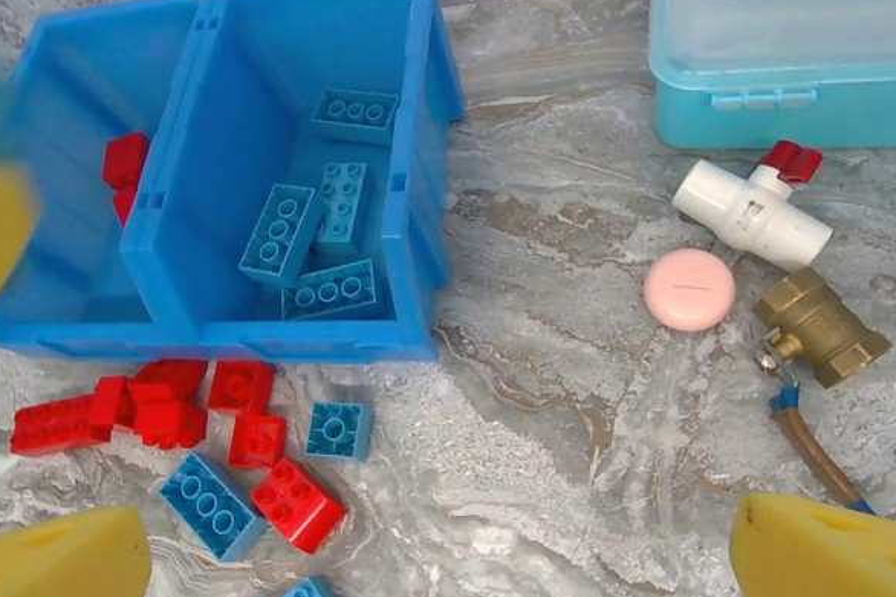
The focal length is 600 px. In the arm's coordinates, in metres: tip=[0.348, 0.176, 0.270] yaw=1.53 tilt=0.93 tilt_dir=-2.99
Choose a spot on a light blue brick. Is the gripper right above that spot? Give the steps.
Light blue brick: at (280, 244)
Spot straight below the gripper: (563, 578)
Offset right in the picture ≈ -0.151 m
Offset up in the picture ≈ 0.198 m
Picture right, in the arm's axes = (cos(yaw), sin(yaw)) = (cos(1.53), sin(1.53)) = (0.041, 0.999)
Picture up, in the arm's axes = (-sin(yaw), cos(yaw)) = (-0.999, 0.041)
Move = offset right * picture right + offset up * picture up = -0.151 * (0.041, 0.999) + 0.198 * (-0.999, 0.041) = (-0.204, -0.143) m
Target = tip + move = (0.348, 0.176) + (-0.204, -0.143) = (0.144, 0.033) m
Distance to move = sqrt((-0.204)^2 + (-0.143)^2) = 0.249 m
Lined up (within 0.02 m)? 0.249 >= 0.02, so no
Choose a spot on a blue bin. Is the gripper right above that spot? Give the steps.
Blue bin: at (222, 71)
Spot straight below the gripper: (563, 578)
Offset right in the picture ≈ -0.175 m
Offset up in the picture ≈ 0.302 m
Picture right, in the arm's axes = (cos(yaw), sin(yaw)) = (cos(1.53), sin(1.53)) = (0.041, 0.999)
Picture up, in the arm's axes = (-sin(yaw), cos(yaw)) = (-0.999, 0.041)
Move = offset right * picture right + offset up * picture up = -0.175 * (0.041, 0.999) + 0.302 * (-0.999, 0.041) = (-0.309, -0.162) m
Target = tip + move = (0.348, 0.176) + (-0.309, -0.162) = (0.039, 0.014) m
Distance to move = sqrt((-0.309)^2 + (-0.162)^2) = 0.349 m
Lined up (within 0.02 m)? 0.349 >= 0.02, so no
